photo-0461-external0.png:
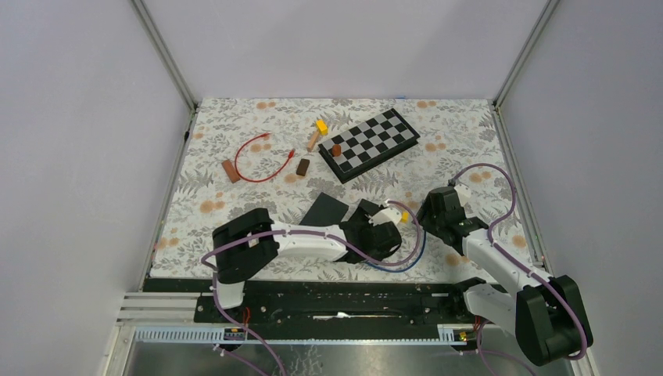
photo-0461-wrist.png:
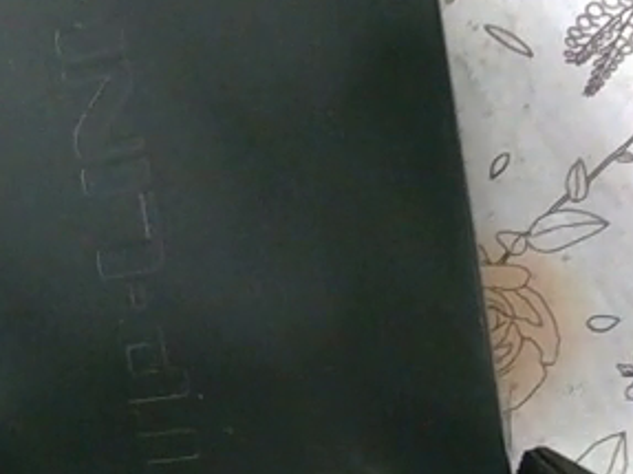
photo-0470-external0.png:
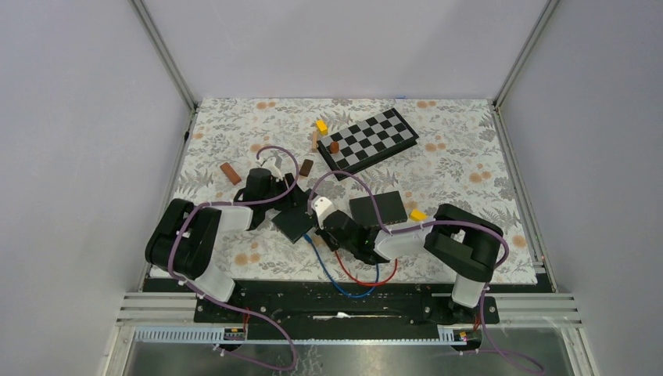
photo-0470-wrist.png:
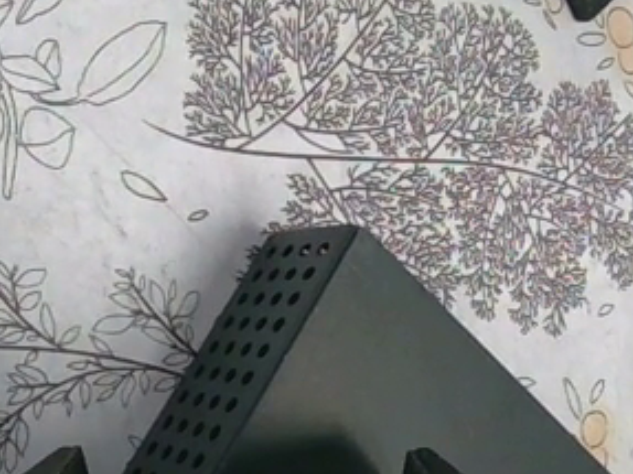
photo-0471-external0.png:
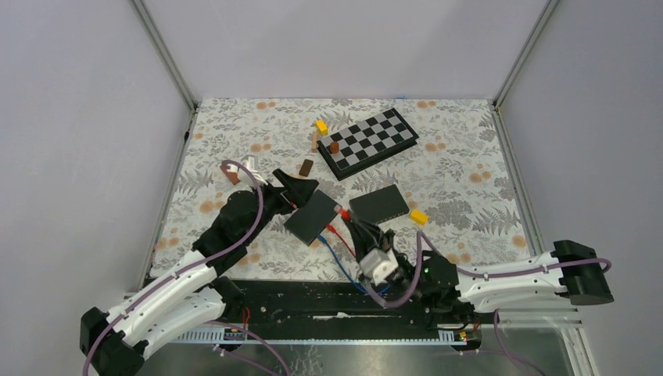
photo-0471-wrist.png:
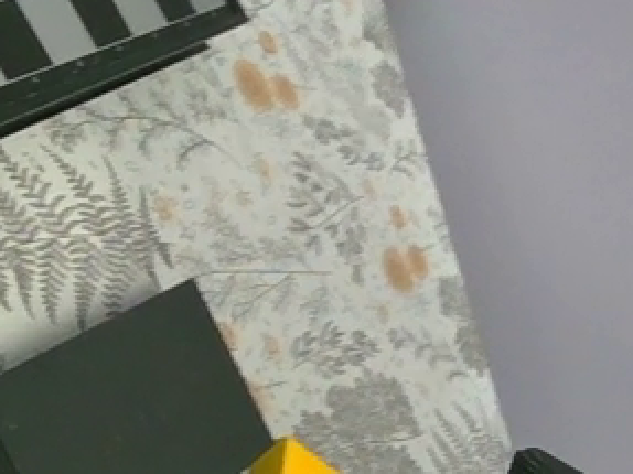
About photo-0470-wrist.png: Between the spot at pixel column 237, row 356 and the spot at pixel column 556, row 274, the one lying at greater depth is the spot at pixel column 556, row 274.
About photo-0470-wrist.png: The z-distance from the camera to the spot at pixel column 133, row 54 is six inches.
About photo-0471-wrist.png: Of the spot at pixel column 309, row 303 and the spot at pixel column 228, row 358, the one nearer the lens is the spot at pixel column 228, row 358.
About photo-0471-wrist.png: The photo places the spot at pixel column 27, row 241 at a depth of eighteen inches.
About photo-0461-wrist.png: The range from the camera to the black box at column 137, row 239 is five inches.
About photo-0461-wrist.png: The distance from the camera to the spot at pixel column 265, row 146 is five inches.
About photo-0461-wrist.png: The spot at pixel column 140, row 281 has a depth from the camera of five inches.
